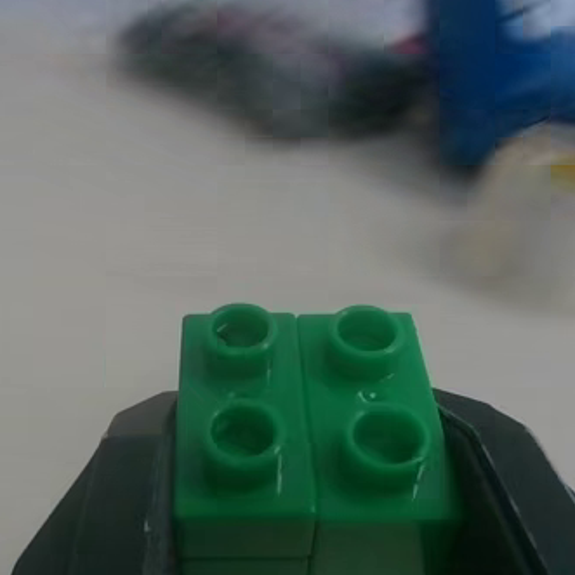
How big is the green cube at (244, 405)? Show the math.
Actual span ≈ 3.0 cm
Opposite edges: (244, 306), (244, 558)
Apparent span = 558 − 306 = 252 px
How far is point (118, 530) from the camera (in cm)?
6.3
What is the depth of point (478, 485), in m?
0.069
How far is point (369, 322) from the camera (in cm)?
8.5
